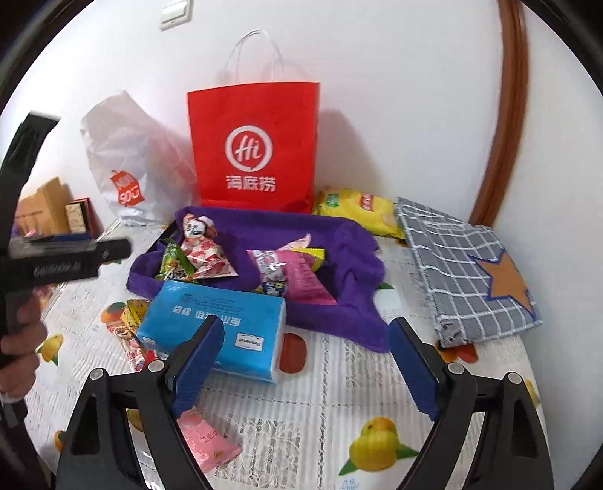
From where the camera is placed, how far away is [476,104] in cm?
34.4

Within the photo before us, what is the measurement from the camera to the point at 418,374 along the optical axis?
75mm

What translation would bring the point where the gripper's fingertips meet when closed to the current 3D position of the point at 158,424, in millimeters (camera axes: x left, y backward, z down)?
(43, 87, 11)

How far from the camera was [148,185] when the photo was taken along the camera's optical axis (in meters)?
0.362

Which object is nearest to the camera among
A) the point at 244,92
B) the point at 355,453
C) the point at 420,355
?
the point at 420,355

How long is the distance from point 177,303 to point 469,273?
0.453 metres

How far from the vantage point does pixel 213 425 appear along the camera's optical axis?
176 mm

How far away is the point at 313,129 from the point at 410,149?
0.261 meters

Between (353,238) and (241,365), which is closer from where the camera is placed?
(241,365)

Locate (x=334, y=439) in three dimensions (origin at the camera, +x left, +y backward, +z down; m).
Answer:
(-0.028, -0.176, 0.180)

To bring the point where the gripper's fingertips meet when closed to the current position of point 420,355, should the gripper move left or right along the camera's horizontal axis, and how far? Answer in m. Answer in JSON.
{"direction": "right", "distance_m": 0.043}

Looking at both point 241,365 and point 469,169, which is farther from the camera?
point 469,169

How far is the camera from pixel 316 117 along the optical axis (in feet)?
1.034

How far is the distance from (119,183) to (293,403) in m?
0.526

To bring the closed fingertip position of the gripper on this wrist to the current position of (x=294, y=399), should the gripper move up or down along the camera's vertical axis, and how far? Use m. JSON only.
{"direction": "down", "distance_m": 0.113}

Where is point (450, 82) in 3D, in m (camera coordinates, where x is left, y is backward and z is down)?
(-0.320, -0.328, -0.385)

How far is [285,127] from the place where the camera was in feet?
1.066

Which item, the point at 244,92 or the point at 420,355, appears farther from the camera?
the point at 244,92

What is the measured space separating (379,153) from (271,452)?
1.800ft

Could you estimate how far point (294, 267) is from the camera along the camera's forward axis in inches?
10.68

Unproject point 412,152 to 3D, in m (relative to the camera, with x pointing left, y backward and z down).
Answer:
(-0.241, -0.450, -0.236)

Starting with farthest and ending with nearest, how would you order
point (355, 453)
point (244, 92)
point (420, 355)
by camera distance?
1. point (244, 92)
2. point (355, 453)
3. point (420, 355)

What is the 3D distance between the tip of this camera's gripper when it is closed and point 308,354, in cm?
14.6

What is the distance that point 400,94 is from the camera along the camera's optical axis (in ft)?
1.219

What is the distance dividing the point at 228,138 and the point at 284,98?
119mm

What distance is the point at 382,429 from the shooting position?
182mm

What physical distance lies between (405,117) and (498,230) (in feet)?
1.206
